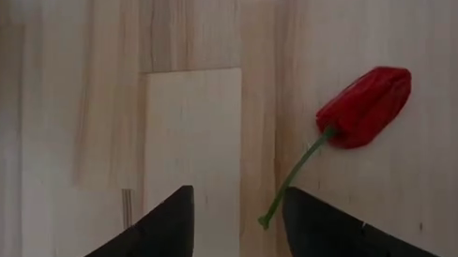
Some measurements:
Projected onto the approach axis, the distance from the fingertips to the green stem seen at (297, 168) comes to 0.9 centimeters.
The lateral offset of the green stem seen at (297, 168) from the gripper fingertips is 2.2 centimeters to the right.
